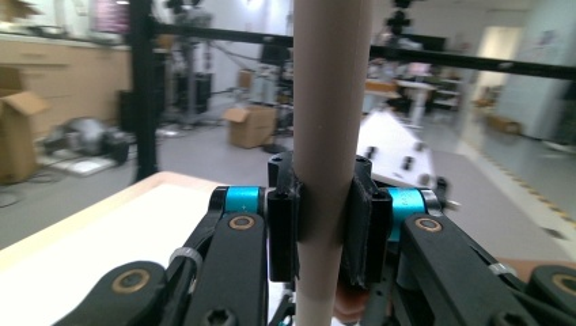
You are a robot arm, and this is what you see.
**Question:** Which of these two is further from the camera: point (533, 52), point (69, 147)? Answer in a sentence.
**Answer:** Measured from the camera, the farther of point (533, 52) and point (69, 147) is point (533, 52).

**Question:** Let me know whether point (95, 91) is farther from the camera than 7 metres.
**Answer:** no

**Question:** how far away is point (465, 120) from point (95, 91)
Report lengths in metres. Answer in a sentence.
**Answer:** The 3D distance between point (95, 91) and point (465, 120) comes to 4.97 metres.

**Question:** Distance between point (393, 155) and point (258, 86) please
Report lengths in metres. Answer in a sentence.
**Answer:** In the real scene, point (393, 155) and point (258, 86) are separated by 3.85 metres, point to point.

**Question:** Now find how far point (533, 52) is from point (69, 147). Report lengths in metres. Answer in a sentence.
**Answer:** Measured point to point, point (69, 147) and point (533, 52) are 6.06 metres apart.

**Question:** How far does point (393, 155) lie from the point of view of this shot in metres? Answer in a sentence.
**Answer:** In camera coordinates, point (393, 155) has a depth of 0.19 metres.

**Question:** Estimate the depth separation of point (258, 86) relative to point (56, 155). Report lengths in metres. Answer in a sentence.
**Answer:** Point (258, 86) is more remote from the camera than point (56, 155) by 1.68 metres.

